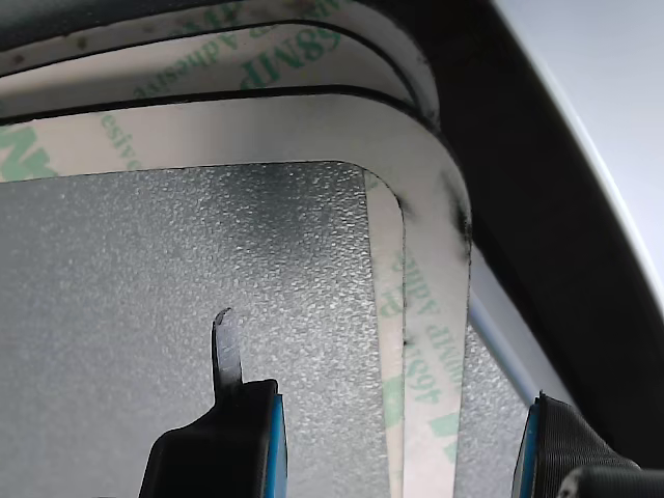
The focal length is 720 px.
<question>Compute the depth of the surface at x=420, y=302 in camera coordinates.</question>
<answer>125 millimeters.</answer>
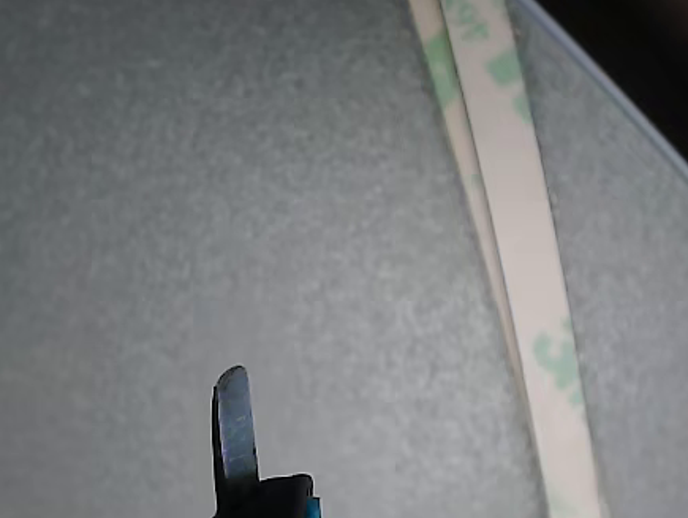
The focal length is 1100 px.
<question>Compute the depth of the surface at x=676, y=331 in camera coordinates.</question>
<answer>226 millimeters.</answer>
